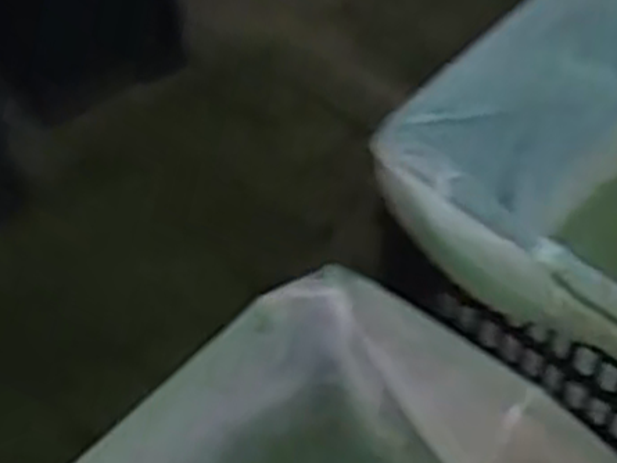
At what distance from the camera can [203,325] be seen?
154.0cm

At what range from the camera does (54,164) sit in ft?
5.89

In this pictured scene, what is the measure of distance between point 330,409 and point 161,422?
0.566ft

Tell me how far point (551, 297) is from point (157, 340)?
0.99m

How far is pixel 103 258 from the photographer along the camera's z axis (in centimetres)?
174.1

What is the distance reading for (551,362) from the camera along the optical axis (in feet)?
2.53

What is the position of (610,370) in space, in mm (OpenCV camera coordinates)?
(226, 104, 741)

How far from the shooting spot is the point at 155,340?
1.56m

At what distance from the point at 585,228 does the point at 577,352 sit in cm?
26.2

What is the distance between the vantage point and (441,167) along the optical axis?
0.73 metres

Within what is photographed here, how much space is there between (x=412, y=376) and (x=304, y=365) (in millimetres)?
77

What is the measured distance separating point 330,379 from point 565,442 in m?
0.19

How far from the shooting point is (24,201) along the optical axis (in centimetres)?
179.0

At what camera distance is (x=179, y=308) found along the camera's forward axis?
153.7cm

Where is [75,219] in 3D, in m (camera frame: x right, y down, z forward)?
(-0.390, -0.016, 1.811)

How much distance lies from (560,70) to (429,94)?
0.18m

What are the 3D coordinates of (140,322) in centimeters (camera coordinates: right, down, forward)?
(-24.7, 13.7, 156.4)

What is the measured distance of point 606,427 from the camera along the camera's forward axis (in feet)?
2.58
